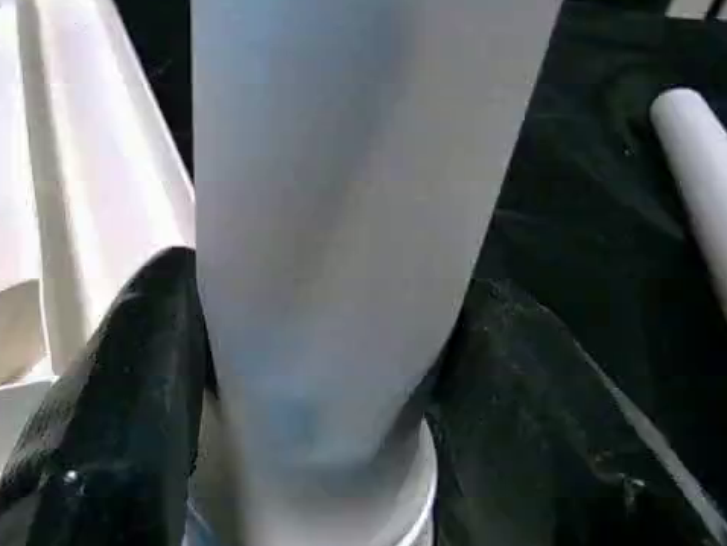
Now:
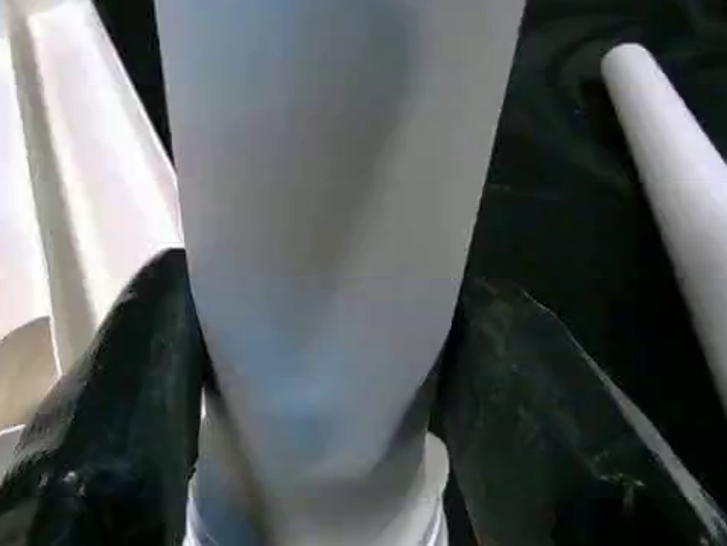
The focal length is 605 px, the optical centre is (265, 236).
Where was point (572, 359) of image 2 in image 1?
on the gripper
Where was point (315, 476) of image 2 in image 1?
moved
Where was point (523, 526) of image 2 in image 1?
on the gripper
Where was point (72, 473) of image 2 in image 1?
on the gripper
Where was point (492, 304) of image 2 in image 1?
on the gripper
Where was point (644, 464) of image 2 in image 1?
on the gripper
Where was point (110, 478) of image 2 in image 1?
on the gripper
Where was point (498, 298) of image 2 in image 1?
on the gripper
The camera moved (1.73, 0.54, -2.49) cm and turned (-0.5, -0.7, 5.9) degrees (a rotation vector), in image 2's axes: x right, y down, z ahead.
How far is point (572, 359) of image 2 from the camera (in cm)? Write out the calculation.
Match in image 1: it moves with the camera, so can't triangulate
Estimated depth ≈ 6.3 cm
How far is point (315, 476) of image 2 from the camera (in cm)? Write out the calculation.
Match in image 1: it moved, so can't triangulate
Estimated depth ≈ 8.1 cm
